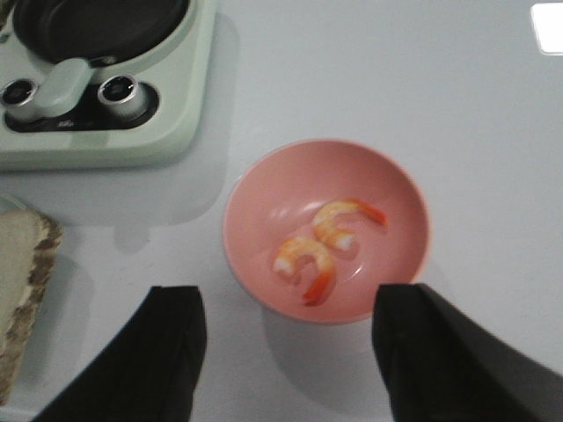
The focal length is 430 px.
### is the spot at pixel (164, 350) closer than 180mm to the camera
yes

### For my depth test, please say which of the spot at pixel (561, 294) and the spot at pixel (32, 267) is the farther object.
the spot at pixel (32, 267)

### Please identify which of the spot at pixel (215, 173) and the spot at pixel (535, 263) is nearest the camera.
the spot at pixel (535, 263)

